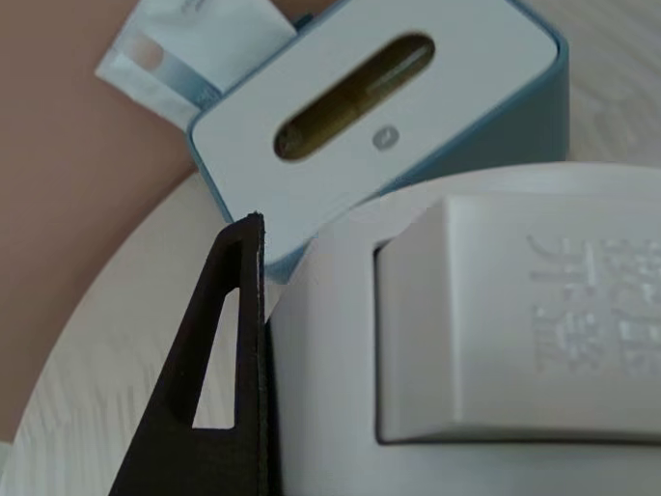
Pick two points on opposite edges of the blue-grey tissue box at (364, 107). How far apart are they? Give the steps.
True size ≈ 18.0 cm
Edges: (205, 178), (549, 26)
Size in pixels = √((549 − 205)² + (178 − 26)²) = 376 px
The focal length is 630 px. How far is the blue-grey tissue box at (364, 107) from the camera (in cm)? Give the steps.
Distance from the camera = focal length × true size / size in pixels = 630 × 18.0 / 376 = 30.2 cm
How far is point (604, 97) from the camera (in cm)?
35.3
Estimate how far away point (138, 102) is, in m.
0.396
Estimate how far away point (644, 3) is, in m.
0.362
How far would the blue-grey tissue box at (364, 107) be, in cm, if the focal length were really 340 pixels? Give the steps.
Distance from the camera = focal length × true size / size in pixels = 340 × 18.0 / 376 = 16.3 cm
